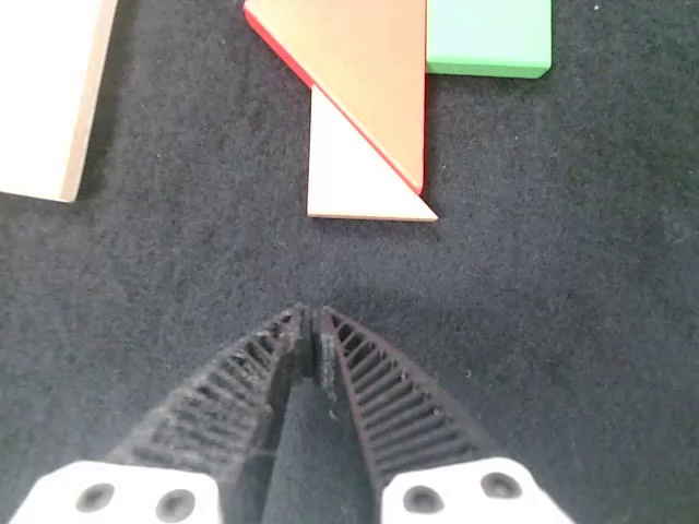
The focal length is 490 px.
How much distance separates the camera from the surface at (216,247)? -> 13.5 centimeters
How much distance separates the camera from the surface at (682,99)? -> 14.3 centimeters
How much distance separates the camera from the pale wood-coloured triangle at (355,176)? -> 13.2 centimeters
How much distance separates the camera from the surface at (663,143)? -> 14.2 centimeters
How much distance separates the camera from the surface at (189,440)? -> 8.1 centimeters
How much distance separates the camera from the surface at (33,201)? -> 13.4 centimeters
